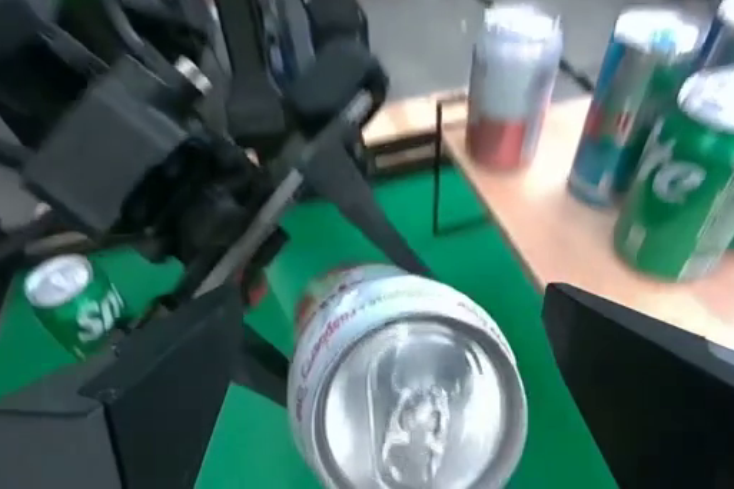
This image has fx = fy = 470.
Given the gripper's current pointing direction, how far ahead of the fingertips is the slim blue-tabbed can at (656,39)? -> Around 207 mm forward.
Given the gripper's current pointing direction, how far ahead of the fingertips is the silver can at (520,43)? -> Around 256 mm forward.
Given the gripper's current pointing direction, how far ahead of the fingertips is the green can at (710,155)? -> Around 144 mm forward.
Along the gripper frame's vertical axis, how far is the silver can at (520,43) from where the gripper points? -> Go 62 mm up.
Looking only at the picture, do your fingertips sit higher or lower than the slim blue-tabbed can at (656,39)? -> The fingertips are lower in the picture.
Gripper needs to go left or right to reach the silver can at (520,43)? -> Easy: right.
